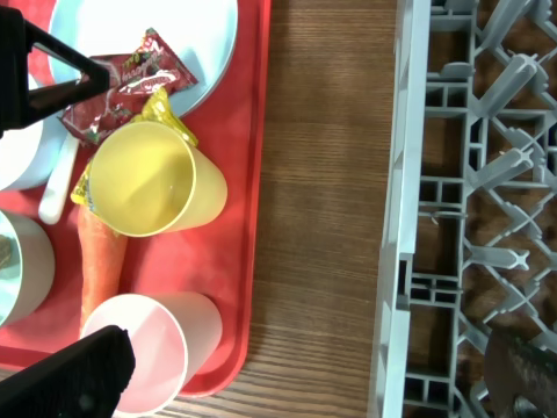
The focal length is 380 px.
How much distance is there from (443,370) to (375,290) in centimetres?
7.4

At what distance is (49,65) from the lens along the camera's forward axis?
0.38 m

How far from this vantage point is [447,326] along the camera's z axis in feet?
0.88

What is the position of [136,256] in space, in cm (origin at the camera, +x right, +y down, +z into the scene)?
(-12.5, 4.1, 34.1)

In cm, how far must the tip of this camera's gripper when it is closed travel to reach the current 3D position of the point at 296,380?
22.8

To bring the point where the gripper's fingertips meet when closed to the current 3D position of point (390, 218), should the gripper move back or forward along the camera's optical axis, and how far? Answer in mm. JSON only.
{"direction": "forward", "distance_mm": 141}

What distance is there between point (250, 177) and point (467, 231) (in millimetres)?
175

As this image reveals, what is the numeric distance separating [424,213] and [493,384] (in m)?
0.19

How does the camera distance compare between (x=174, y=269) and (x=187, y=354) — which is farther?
(x=174, y=269)

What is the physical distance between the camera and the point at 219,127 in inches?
13.00

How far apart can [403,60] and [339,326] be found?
0.653 ft

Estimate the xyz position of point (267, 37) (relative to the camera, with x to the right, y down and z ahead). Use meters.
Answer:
(-0.009, -0.143, 0.314)

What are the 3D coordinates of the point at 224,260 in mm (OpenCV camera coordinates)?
(-44, 43, 319)

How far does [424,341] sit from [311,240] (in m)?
0.11

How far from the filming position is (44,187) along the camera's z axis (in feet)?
1.22

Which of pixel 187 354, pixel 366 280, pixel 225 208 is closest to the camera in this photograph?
pixel 187 354

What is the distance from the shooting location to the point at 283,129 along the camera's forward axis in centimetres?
31.8

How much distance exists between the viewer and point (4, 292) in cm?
37.0

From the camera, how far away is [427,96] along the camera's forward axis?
0.908 feet

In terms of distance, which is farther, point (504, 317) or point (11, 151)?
point (11, 151)

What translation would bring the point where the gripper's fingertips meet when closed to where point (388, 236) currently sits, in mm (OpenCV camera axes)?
(66, -17, 149)

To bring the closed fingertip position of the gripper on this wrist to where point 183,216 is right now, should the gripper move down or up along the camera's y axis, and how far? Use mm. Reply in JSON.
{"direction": "up", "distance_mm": 30}

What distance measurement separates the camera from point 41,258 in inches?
13.56

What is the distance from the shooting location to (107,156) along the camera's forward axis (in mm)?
260

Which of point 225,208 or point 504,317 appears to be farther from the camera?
point 225,208

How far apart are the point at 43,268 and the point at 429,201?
33.1cm

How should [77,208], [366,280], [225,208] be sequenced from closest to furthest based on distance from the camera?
[366,280] → [225,208] → [77,208]
